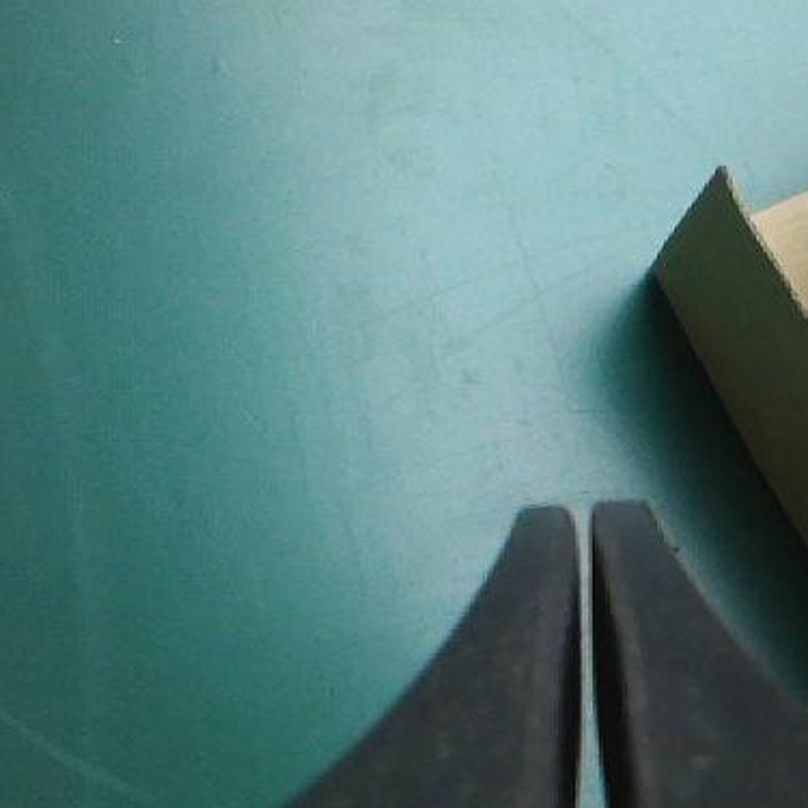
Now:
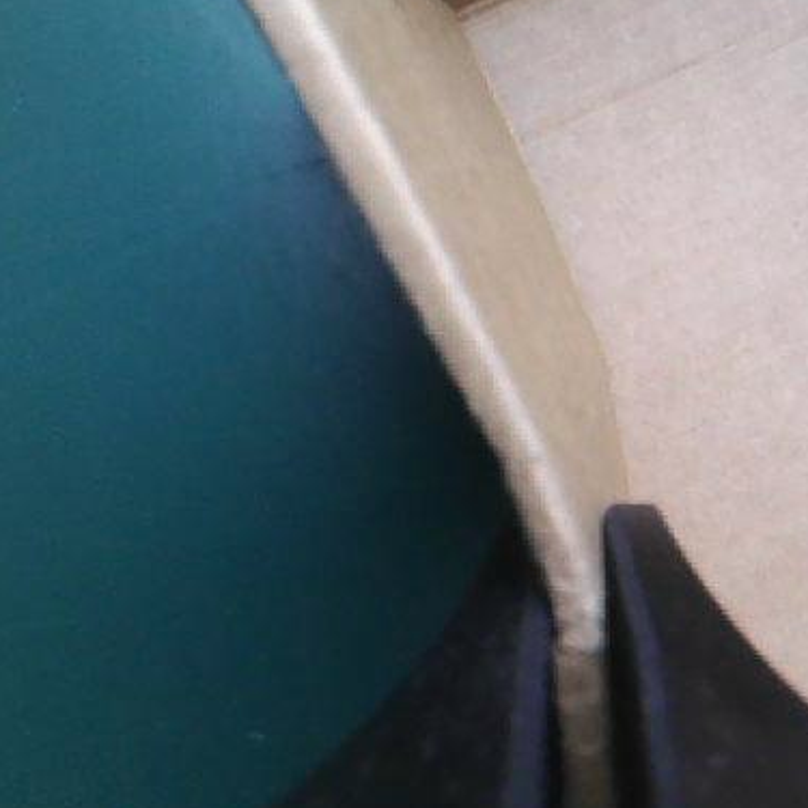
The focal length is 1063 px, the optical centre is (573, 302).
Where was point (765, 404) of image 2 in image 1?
out of view
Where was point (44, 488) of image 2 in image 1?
[625, 353]
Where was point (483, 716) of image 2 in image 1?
on the gripper
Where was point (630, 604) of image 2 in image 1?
on the gripper
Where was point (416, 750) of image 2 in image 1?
on the gripper
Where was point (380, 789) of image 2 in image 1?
on the gripper
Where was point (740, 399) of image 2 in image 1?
out of view
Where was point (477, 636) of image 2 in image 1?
on the gripper
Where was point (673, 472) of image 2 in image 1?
out of view
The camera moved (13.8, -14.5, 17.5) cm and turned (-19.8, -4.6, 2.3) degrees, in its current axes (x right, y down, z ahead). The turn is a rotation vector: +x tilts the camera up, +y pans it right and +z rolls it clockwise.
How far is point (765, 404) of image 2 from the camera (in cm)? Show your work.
Match in image 1: out of view, so can't triangulate
Depth by eye: about 18.8 cm
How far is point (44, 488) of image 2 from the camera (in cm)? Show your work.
Match in image 1: (625, 353)
Lens distortion: small
Without the rotation = (625, 353) rotated by (19.8, 4.6, -2.3) degrees = (711, -29)
Shift in x = 711 - 44 = 667 px
Pixels from centre = 711 - 573 = 138 px
Depth = (focal length * move right - pixels from centre * move ahead) / shift = (1063 * 13.8 - 138 * 17.5) / 667 = (14669.4 - 2415) / 667 = 12254.4 / 667 = 18.4 cm
